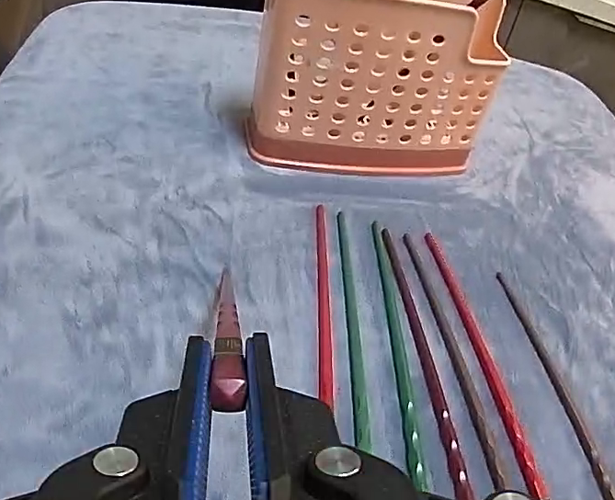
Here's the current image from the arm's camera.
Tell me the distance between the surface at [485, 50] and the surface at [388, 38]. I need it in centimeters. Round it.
About 11 centimeters.

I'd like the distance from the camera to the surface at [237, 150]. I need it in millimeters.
About 420 millimeters.

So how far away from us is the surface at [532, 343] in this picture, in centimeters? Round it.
About 35 centimeters.

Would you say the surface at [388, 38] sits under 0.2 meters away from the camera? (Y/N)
N.

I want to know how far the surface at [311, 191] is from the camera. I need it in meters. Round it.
About 0.40 meters.

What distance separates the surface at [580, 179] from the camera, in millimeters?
About 499 millimeters.

